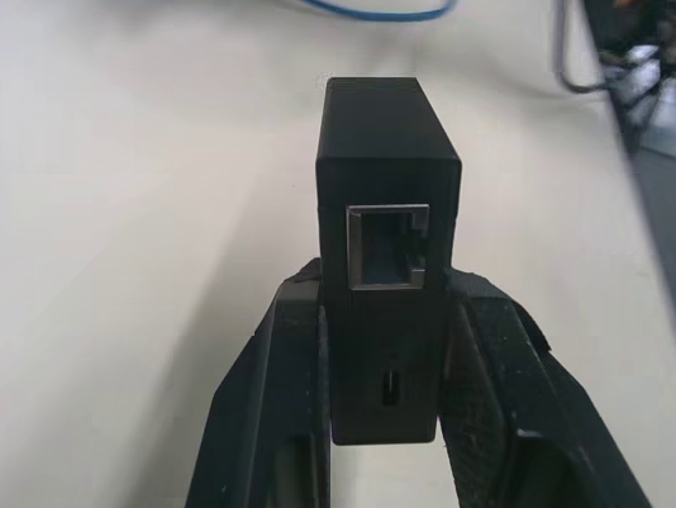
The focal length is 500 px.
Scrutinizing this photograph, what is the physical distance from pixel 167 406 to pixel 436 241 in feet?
0.356

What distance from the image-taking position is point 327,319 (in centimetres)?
7.9

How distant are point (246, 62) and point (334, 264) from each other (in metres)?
0.233

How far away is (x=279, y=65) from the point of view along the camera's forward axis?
0.284 meters

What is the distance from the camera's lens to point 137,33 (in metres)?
0.265

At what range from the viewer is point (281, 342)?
0.070 meters

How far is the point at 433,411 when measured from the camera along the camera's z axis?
0.283 ft

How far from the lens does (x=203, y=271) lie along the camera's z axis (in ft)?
0.595

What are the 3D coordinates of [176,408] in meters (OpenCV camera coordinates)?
(-0.048, 0.046, 0.148)

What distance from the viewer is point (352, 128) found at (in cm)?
8.4

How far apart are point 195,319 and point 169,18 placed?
0.203m

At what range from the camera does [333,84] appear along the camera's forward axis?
110mm

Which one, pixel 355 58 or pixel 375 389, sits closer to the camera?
pixel 375 389

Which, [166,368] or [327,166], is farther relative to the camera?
[166,368]

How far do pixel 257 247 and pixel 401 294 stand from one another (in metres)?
0.126

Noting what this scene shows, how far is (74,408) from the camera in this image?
0.462ft

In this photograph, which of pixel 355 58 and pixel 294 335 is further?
pixel 355 58

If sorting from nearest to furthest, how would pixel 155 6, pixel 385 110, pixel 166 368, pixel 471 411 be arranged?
pixel 471 411 → pixel 385 110 → pixel 166 368 → pixel 155 6

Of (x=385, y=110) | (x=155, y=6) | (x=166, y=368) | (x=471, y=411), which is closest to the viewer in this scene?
(x=471, y=411)

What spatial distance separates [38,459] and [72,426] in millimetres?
11

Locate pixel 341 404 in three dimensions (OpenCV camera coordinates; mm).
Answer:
(1, 26, 88)

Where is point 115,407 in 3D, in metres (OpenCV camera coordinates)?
(-0.064, 0.044, 0.144)

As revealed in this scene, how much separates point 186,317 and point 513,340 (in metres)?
0.124
